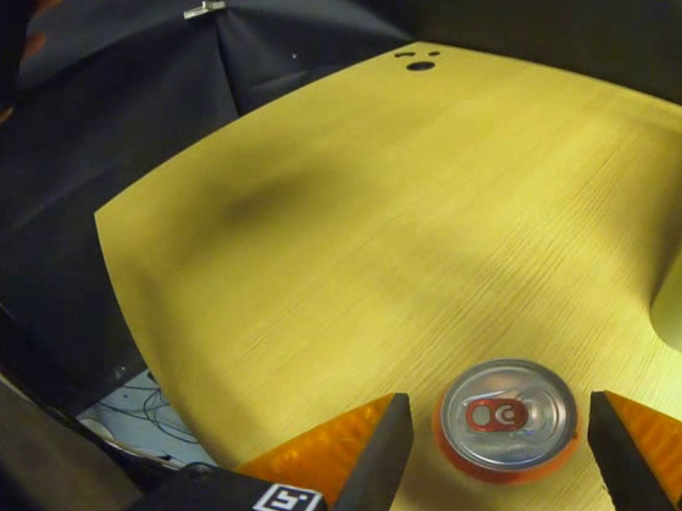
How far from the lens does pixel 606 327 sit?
0.230 meters

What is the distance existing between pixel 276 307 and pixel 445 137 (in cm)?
30.5

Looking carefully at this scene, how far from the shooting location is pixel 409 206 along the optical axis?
38.1 centimetres

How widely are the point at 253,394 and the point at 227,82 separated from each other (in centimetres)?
80.6

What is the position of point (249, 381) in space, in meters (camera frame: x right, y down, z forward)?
(-0.081, 0.110, 0.295)

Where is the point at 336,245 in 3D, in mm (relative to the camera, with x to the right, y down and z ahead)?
(-5, -10, 370)

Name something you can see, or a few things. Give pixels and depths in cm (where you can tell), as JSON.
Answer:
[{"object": "pop can", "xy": [506, 420]}, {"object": "wooden table", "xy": [397, 227], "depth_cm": 36.5}]

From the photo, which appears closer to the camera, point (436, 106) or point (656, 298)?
point (656, 298)

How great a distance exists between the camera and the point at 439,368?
0.832ft

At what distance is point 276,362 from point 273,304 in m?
0.062

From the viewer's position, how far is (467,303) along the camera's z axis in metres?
0.285

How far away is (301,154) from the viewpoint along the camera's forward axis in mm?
506

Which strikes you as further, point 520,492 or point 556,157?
point 556,157

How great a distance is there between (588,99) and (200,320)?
59.5 centimetres

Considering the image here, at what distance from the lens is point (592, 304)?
9.74 inches

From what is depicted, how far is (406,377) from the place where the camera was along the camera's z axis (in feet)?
0.845

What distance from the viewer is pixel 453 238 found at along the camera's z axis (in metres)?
0.335
